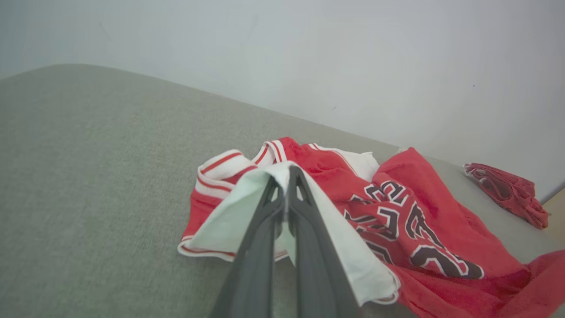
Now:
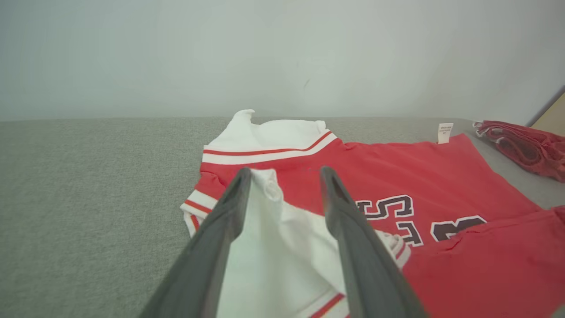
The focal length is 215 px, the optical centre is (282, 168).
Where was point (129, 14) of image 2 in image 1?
[231, 33]
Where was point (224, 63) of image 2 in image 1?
[281, 77]
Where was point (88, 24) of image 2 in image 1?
[204, 33]
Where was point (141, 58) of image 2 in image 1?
[228, 61]
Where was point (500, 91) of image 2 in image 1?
[515, 154]
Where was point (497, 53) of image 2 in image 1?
[510, 117]
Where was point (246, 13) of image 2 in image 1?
[304, 47]
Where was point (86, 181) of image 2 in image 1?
[194, 109]
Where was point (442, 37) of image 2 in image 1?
[456, 93]
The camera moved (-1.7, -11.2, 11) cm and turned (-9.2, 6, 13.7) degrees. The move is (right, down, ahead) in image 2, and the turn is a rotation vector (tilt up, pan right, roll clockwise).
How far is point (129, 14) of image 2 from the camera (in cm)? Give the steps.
Match in image 1: (231, 33)
Lens distortion: too large to triangulate
Depth by eye ≈ 30.5 cm
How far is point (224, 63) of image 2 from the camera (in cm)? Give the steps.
Match in image 1: (281, 77)
Lens distortion: small
Corrected for the turn = (281, 77) rotated by (9.2, -6, -13.7) degrees = (229, 38)
Disparity in y = 38 - 63 = -25 px
Pixels from centre = 38 - 168 = -130 px
Depth = (focal length * move down - pixels from centre * move ahead) / disparity = (215 * (-11.2) - (-130) * 11) / (-25) = (-2408 - (-1430)) / (-25) = -978 / (-25) = 39.1 cm
